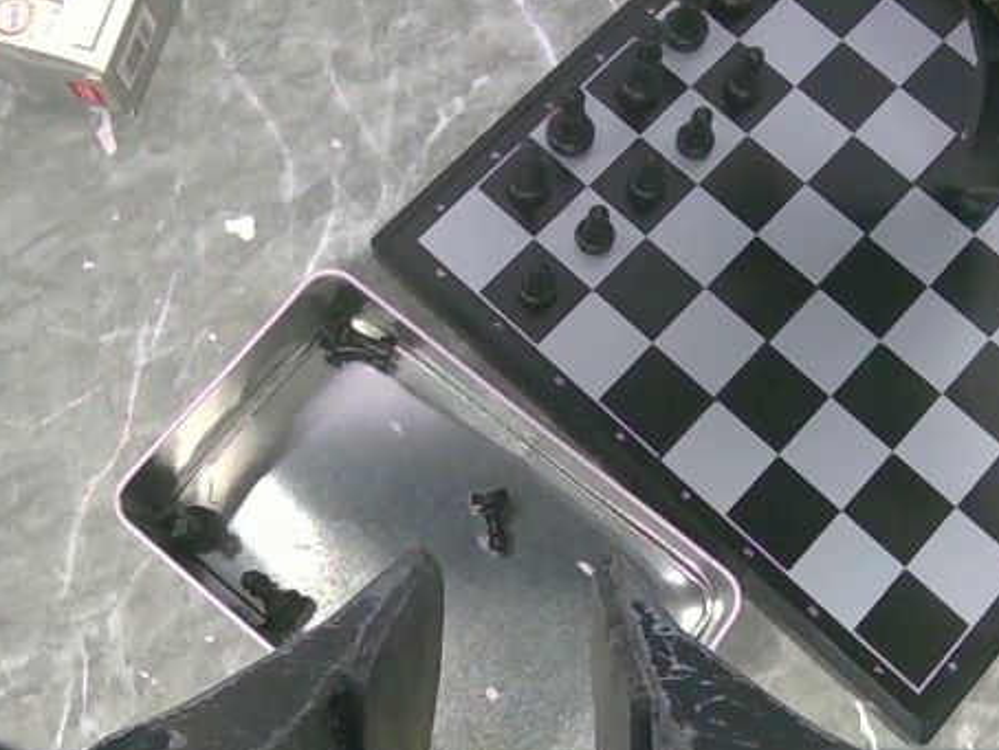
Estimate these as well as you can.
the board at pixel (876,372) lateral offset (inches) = right: 5.2
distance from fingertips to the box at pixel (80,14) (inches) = 13.6
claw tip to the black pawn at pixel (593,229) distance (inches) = 9.7
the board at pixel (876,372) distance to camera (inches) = 14.7
